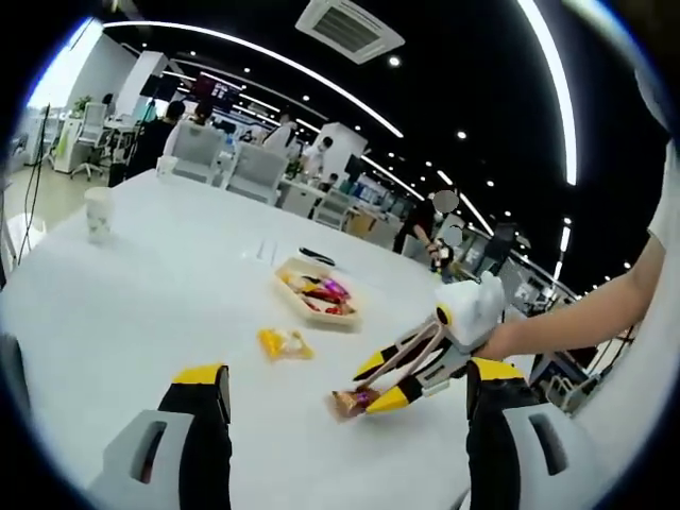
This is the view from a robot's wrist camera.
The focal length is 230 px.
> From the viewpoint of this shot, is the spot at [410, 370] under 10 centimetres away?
No.
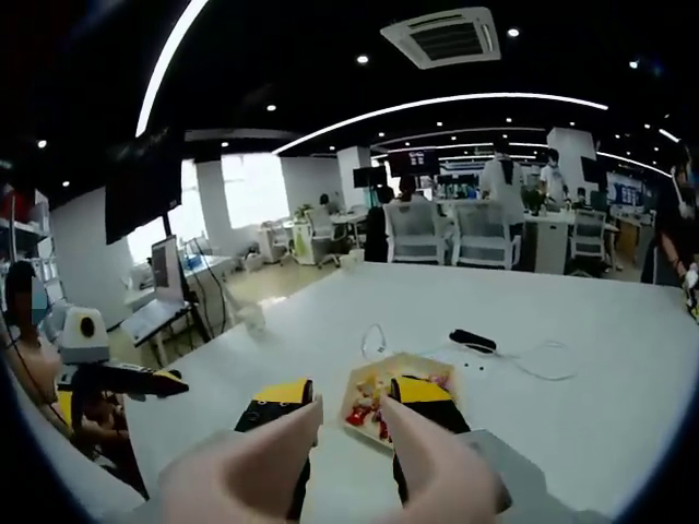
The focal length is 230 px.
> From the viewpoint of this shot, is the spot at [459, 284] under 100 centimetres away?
Yes.
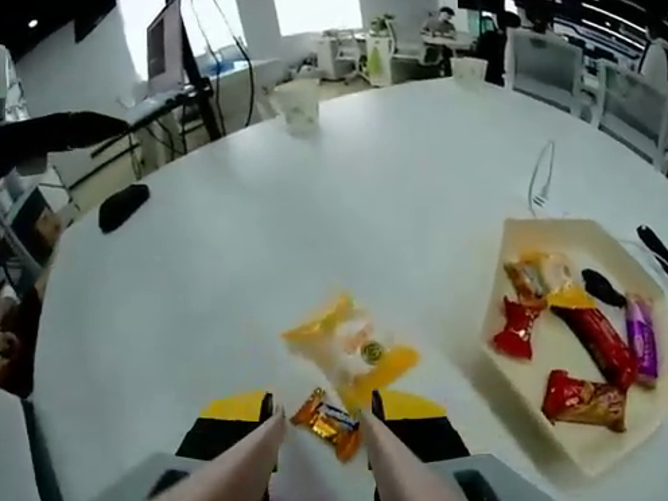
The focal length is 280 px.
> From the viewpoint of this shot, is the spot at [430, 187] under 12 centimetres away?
No.
